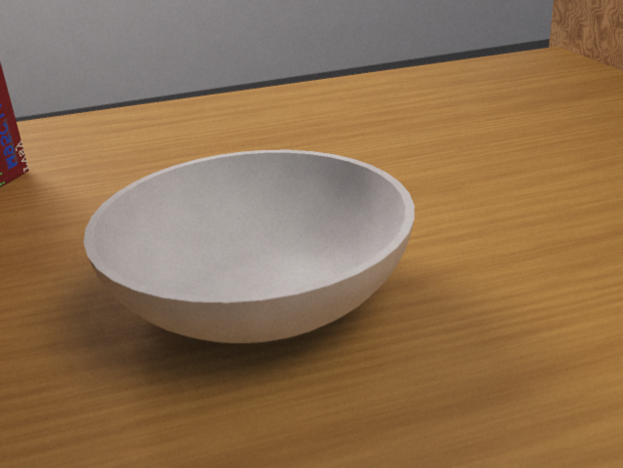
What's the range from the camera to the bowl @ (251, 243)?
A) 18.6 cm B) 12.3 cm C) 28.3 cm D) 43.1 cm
C
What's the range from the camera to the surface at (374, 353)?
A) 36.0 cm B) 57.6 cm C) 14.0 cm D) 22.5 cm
D
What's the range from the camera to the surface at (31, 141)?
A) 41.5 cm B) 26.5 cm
A
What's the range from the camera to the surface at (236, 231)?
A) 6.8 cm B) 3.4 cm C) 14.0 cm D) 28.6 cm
D
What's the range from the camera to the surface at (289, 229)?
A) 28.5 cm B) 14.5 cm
A
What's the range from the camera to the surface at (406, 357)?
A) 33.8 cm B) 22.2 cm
B
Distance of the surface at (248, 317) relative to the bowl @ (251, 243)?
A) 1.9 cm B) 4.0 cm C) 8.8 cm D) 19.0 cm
C
